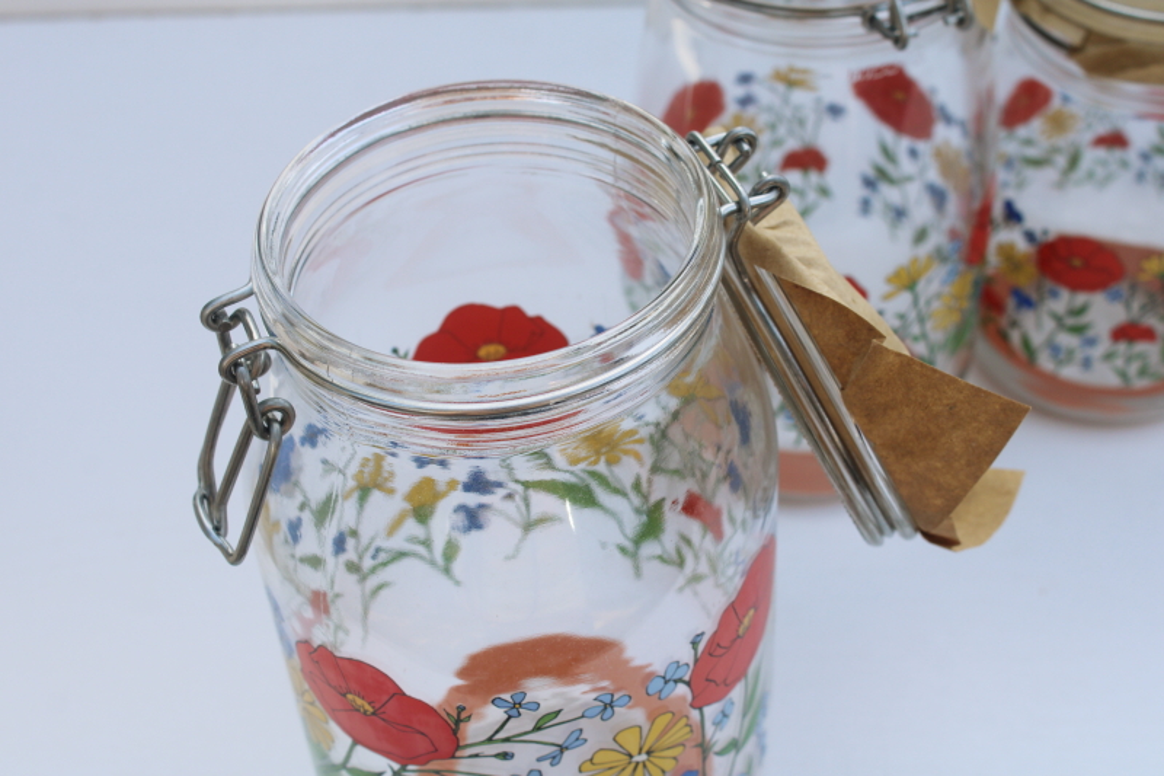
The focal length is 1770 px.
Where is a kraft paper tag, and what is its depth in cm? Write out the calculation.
Pixel: (897, 395)
Endpoints: (766, 220), (998, 526)
Apparent size = sqrt((998 - 766)^2 + (526 - 220)^2) = 384 px
Physical size: about 8.7 cm
Depth = focal length * physical size / apparent size = 1770 * 8.7 / 384 = 40.1 cm
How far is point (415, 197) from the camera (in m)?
0.45
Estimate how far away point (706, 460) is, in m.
0.41
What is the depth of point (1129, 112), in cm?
57.6
